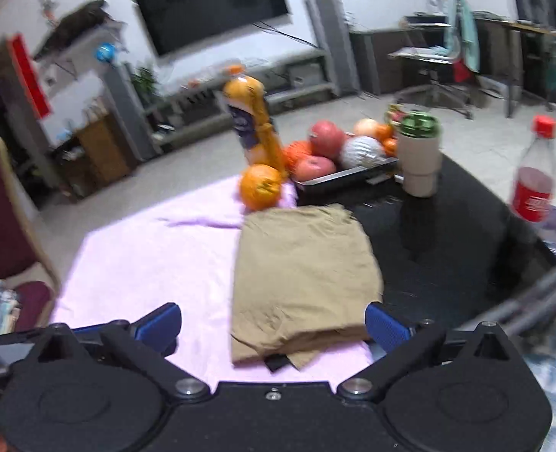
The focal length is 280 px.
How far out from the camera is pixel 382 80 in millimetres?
2095

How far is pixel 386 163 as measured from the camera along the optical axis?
0.585 m

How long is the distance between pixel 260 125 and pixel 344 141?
187 millimetres

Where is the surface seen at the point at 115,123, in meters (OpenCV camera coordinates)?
(-1.467, -0.946, 2.174)

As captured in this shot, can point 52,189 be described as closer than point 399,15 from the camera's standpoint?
No

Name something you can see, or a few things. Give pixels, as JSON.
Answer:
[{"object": "dark red chair", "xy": [1, 210]}]

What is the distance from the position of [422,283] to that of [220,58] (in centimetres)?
252.7

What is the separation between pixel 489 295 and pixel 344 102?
231.0 centimetres

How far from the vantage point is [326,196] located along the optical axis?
610 millimetres

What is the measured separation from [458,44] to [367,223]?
174.0 cm

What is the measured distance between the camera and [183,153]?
93.39 inches

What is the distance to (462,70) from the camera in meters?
2.033

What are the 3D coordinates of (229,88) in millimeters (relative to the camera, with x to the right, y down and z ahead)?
(-103, -294, 554)

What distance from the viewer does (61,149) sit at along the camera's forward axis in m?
2.093

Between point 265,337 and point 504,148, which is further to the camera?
point 504,148

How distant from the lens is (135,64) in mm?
2091

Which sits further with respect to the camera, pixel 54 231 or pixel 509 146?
pixel 54 231

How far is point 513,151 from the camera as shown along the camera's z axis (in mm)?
1197
